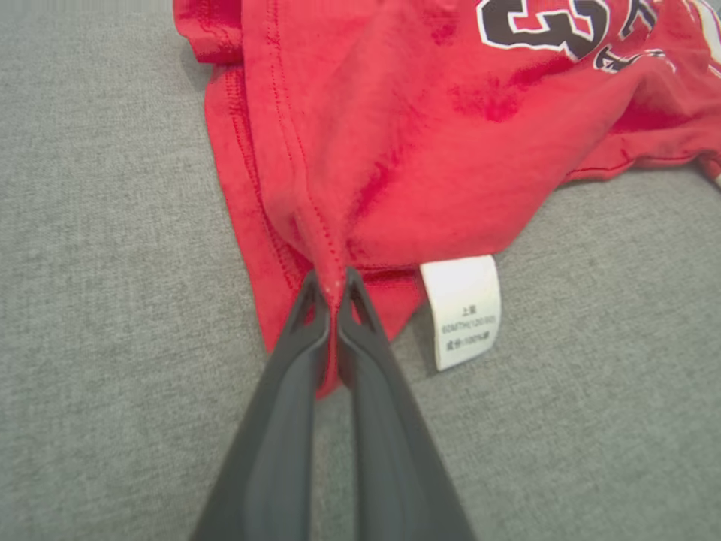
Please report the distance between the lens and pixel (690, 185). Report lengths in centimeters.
about 19.2 centimeters
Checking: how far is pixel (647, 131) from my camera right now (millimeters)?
about 192 millimeters
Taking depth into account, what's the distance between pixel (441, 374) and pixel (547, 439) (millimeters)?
about 36 millimeters
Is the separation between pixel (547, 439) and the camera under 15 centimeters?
yes
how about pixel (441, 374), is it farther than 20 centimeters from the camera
no
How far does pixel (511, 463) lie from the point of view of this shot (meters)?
about 0.111 meters
